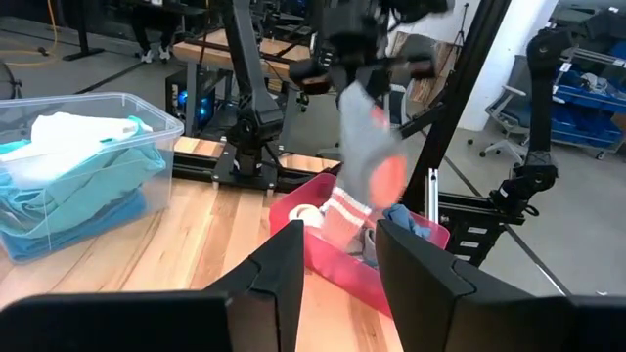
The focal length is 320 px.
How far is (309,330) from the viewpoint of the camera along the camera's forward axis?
0.391 metres

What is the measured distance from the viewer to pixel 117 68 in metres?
3.464

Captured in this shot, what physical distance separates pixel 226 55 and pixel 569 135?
13.412 ft

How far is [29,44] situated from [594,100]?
632.5 centimetres

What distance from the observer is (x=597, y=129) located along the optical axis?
12.409 feet

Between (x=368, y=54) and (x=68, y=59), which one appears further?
(x=68, y=59)

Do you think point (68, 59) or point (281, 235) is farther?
point (68, 59)

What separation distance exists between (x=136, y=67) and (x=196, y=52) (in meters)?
2.528

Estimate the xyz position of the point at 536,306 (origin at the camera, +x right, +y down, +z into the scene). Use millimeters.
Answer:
(29, 17, 41)

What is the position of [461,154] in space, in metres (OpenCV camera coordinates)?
(1.479, -0.255, 3.200)

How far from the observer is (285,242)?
0.085 m

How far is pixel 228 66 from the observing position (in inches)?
66.86

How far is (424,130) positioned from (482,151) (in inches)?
123.77

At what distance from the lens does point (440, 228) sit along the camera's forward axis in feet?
1.705

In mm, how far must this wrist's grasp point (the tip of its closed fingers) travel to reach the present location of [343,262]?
345

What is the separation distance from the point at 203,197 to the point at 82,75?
342.9 cm

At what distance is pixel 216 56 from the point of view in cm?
167.8

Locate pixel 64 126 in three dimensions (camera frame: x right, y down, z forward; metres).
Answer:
(-0.348, -0.073, 0.435)

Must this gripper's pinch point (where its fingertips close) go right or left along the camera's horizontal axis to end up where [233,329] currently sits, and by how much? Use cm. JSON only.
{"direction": "left", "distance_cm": 2.0}

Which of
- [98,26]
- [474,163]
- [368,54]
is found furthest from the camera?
[98,26]

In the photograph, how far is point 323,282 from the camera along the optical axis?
0.464 meters

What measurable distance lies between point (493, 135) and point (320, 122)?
209.1 centimetres

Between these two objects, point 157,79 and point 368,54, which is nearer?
point 368,54

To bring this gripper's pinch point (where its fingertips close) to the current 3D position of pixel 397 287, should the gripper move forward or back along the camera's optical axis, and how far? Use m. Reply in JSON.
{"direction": "back", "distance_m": 0.023}

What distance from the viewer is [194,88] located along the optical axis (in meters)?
1.834

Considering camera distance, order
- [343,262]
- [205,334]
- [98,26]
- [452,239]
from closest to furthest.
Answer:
1. [205,334]
2. [343,262]
3. [452,239]
4. [98,26]

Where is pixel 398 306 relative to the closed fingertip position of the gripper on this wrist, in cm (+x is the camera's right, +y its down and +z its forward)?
(1.3, 1.6, -2.3)
